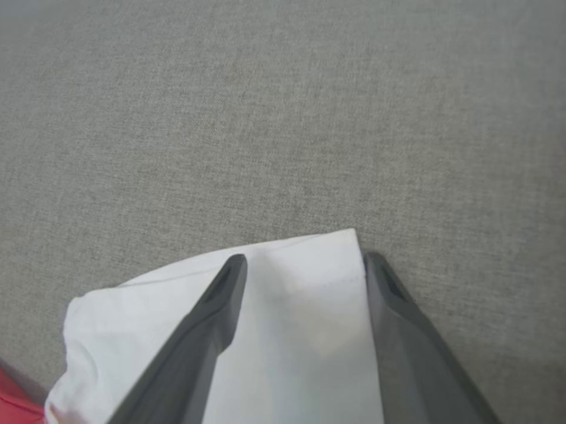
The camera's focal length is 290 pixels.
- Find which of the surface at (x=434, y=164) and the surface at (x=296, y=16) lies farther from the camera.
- The surface at (x=296, y=16), I'd say.
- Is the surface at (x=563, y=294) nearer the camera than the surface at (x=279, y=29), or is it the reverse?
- It's the surface at (x=563, y=294).
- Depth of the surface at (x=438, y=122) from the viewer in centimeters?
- That's 9.1 centimeters.
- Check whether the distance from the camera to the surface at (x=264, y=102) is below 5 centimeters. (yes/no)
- no
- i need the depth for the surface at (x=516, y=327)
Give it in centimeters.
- About 7.0 centimeters from the camera.
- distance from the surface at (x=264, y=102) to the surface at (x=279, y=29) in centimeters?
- I'd say 3.5 centimeters.
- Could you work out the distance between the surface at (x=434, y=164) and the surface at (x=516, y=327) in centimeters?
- roughly 5.1 centimeters
